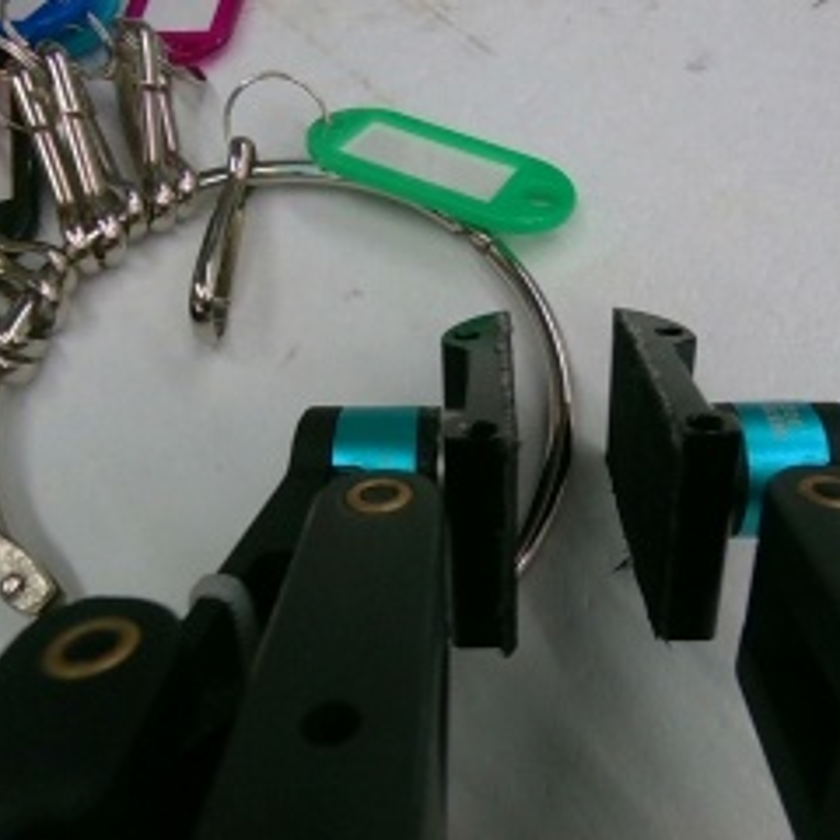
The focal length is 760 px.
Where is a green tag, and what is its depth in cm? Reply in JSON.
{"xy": [502, 190], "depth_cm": 12.4}
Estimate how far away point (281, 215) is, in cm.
12.9
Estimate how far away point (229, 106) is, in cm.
13.9
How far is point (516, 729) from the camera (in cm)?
9.4
